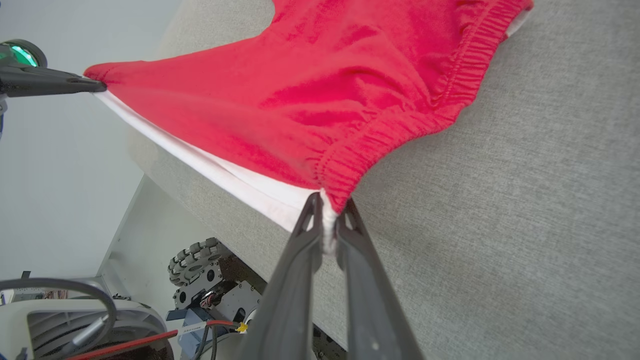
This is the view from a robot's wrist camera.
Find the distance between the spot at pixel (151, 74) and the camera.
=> 0.274m
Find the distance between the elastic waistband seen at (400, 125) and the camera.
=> 0.138m
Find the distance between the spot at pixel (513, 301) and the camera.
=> 0.127m
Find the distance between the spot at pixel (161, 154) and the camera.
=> 0.347m
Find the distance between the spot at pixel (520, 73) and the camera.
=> 0.145m
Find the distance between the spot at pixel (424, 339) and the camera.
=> 0.147m
